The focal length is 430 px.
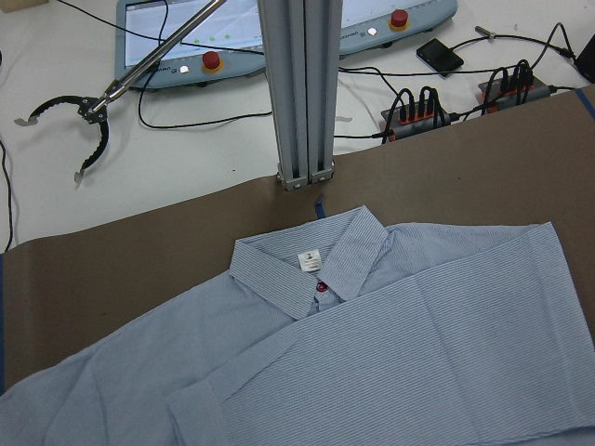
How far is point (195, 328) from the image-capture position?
1.596ft

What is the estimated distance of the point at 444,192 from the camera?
0.54 m

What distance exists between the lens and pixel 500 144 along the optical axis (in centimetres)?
57.0

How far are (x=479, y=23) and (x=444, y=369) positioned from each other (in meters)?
0.66

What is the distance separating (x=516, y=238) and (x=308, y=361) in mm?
285

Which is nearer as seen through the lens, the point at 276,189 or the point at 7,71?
the point at 276,189

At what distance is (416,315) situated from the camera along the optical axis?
48.1cm

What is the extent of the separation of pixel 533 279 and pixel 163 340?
42.4 cm

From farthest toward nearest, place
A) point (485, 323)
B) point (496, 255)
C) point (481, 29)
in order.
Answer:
point (481, 29), point (496, 255), point (485, 323)

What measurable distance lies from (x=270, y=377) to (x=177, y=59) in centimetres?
57.0

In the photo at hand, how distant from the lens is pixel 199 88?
0.77 meters

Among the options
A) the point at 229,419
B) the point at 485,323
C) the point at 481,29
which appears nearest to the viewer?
the point at 229,419

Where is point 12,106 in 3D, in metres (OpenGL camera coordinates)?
(-0.514, 0.207, -0.769)

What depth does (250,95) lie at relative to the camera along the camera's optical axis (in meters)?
0.76

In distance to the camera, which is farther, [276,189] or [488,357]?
[276,189]

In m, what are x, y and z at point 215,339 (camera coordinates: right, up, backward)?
(-0.093, -0.132, -0.481)

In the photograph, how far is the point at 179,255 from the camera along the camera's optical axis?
524 millimetres

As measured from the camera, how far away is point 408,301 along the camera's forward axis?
48.8 centimetres

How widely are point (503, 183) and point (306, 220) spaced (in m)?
0.26

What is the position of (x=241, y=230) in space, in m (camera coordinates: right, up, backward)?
(-0.071, -0.011, -0.534)

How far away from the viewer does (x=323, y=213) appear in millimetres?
539

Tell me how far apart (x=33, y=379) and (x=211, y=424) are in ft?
0.68

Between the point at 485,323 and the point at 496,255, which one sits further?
the point at 496,255
